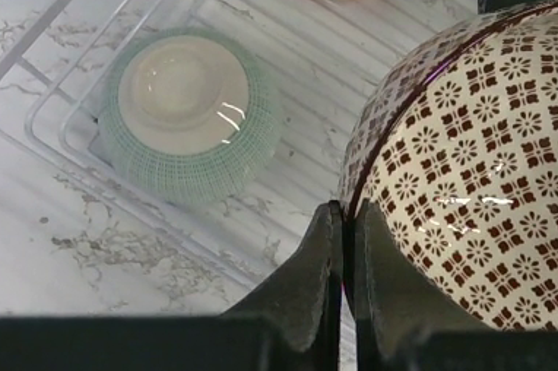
Judging by the image, how wide do you think the green bowl at x=184, y=178 is in centimeters? Digits only.
10.3

Estimate the true distance between the green bowl at x=184, y=178 and the brown patterned bowl at x=532, y=152. Use centimeters. Digits only.
20.4

ok so the green bowl at x=184, y=178 and the brown patterned bowl at x=532, y=152, which one is further away from the camera in this shot
green bowl

